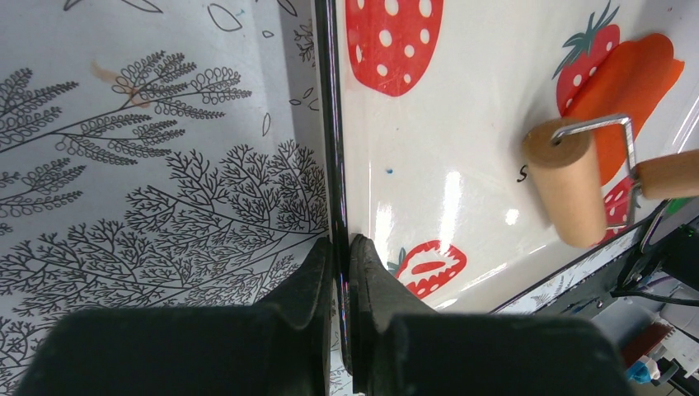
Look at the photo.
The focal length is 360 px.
Q1. Which way, right or left, must a person slide the roller in this image to put it in line with the gripper?
A1. left

Q2. Answer farther or closer: relative to the camera, which way must the printed strawberry at (391, 25) move to reach the roller?
A2. farther

Q3. which way does the roller need to move to get to the printed strawberry at (391, 25)? left or right?
A3. left

Q4. To place the printed strawberry at (391, 25) at the roller, would a person move it down or up in the picture?
A4. down

